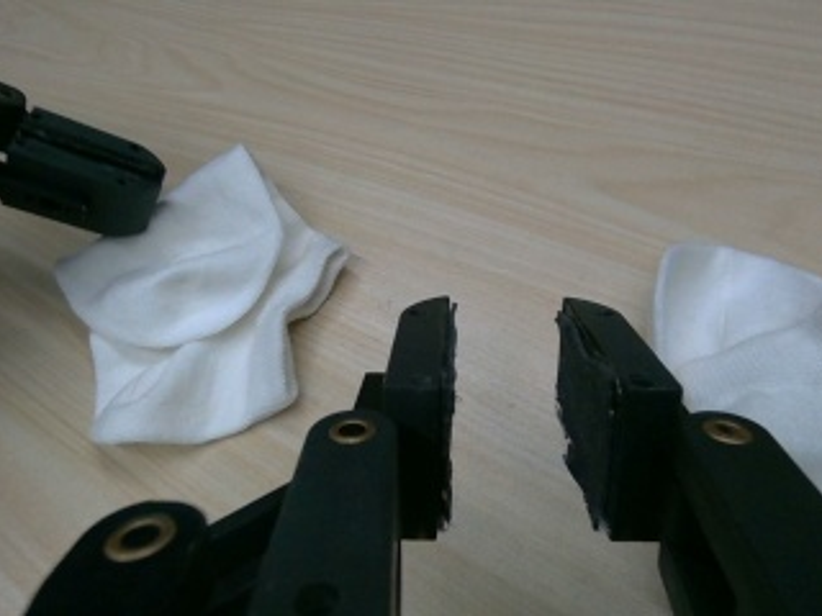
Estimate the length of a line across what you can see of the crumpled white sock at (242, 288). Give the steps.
Actual size ≈ 8.8 cm
Endpoints: (95, 388), (323, 233)
Size in the image = √((323 − 95)² + (388 − 233)²) = 276 px
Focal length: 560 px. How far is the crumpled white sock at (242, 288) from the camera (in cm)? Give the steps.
Distance = focal length × actual size / size in the image = 560 × 8.8 / 276 = 17.9 cm
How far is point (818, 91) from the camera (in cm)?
22.3
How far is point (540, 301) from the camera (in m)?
0.18
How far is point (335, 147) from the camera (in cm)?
24.0
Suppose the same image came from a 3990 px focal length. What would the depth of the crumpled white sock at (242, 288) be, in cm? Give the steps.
Distance = focal length × actual size / size in the image = 3990 × 8.8 / 276 = 127.2 cm
